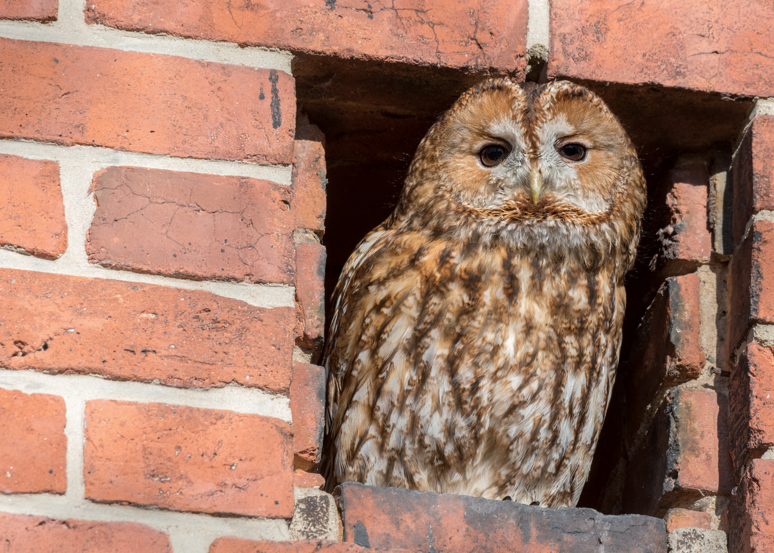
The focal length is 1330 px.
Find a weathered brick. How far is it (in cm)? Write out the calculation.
Location: (487, 524)
Edges: (343, 514), (666, 537)
Size in pixels = √((666 - 343)² + (537 - 514)²) = 324 px
Actual size ≈ 20.6 cm
Distance from the camera = focal length · actual size / size in pixels = 1330 · 20.6 / 324 = 84.6 cm
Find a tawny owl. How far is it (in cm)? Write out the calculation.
Location: (488, 302)
Edges: (423, 488), (568, 82)
Size in pixels = √((568 - 423)² + (488 - 82)²) = 431 px
Actual size ≈ 32.8 cm
Distance from the camera = focal length · actual size / size in pixels = 1330 · 32.8 / 431 = 101.2 cm
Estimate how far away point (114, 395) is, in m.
0.789
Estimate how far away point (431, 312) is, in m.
0.983
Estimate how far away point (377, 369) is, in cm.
100.3
